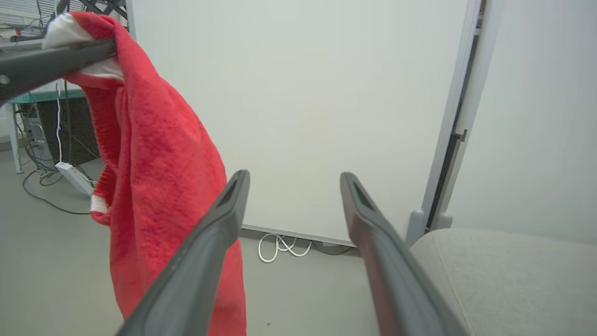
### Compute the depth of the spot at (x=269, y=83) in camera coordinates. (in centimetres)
67.9 centimetres

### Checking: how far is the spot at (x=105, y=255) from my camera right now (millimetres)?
805 millimetres

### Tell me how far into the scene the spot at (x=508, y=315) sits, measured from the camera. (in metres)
0.261 metres

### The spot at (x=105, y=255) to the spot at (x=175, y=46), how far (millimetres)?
773 millimetres

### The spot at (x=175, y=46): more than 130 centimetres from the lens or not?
no

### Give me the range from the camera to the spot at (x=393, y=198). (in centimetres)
71.7 centimetres

